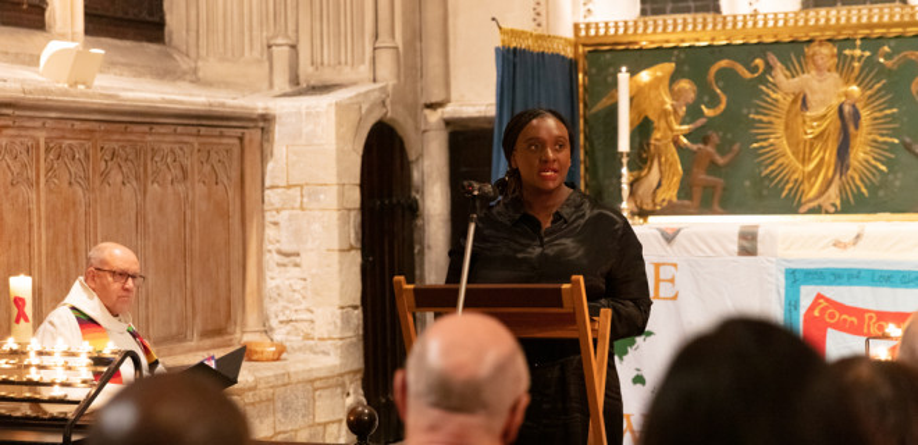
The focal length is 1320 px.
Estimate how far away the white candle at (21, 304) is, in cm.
493.0
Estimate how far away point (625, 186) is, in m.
7.383
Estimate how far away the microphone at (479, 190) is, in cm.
335.0
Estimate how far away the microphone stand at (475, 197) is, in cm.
326.8
